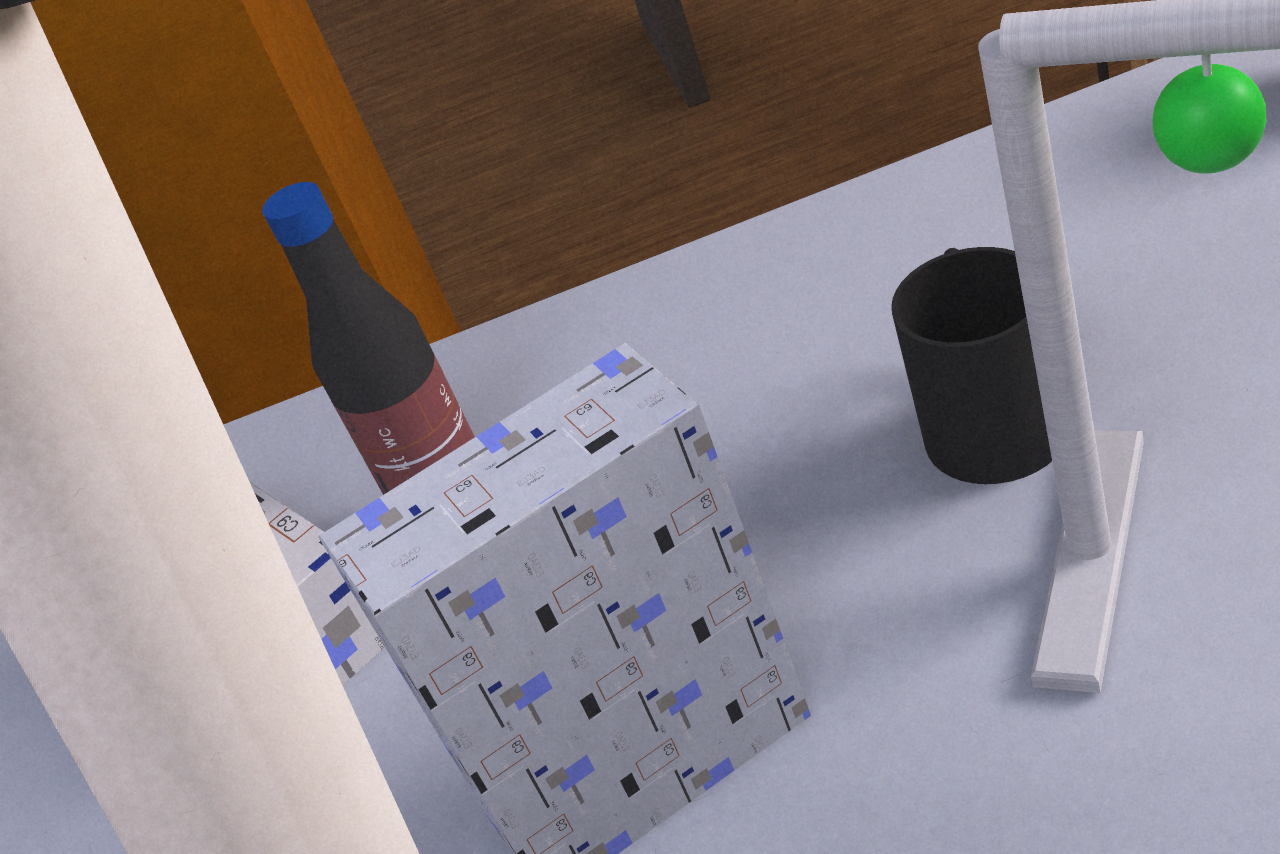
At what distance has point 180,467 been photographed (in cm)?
38.7

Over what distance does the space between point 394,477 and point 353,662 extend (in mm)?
101

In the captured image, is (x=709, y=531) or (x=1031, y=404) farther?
(x=1031, y=404)

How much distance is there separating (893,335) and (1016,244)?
29.4 centimetres

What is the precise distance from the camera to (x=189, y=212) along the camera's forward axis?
169.3cm

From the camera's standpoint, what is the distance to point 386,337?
2.757 ft

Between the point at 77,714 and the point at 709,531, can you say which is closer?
the point at 77,714

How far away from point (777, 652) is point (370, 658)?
10.04 inches

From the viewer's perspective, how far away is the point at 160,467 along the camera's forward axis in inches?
15.09

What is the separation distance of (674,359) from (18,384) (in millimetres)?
664

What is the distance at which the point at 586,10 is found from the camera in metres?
3.33

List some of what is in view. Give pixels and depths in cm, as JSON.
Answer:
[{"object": "ball", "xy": [1209, 119], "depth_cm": 58.9}, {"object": "bottle", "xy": [366, 347], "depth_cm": 83.7}]

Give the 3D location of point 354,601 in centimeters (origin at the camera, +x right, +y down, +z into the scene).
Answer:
(-15.1, 9.2, 86.7)

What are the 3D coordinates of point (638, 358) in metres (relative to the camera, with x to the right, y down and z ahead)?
(-0.001, -0.028, 0.679)

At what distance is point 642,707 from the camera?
71.2cm

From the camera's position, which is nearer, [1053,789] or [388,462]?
[1053,789]

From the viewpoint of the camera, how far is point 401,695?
86.3 centimetres

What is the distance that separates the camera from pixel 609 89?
306.8cm
